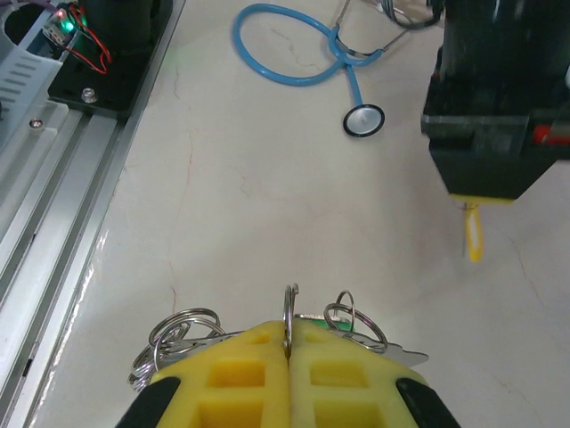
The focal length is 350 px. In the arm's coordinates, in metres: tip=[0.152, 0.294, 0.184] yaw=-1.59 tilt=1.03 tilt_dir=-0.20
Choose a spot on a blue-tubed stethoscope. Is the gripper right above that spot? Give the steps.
Blue-tubed stethoscope: at (362, 120)
Spot straight below the gripper: (212, 387)
Error right in the image ≈ 0.135 m
Error up in the image ≈ 0.272 m
Image right, in the arm's axes = (cos(yaw), sin(yaw)) = (cos(-1.59), sin(-1.59)) = (-0.019, -1.000)
Image up, in the arm's axes = (-sin(yaw), cos(yaw)) = (1.000, -0.019)
Move = error right × image right + error up × image up = 0.135 × (-0.019, -1.000) + 0.272 × (1.000, -0.019) = (0.269, -0.140) m
Goal = tip + move = (0.152, 0.294) + (0.269, -0.140) = (0.421, 0.154) m
Length of the move = √(0.269² + (-0.140)²) = 0.303 m
Lined up (within 0.02 m)? 0.303 ≥ 0.02, so no
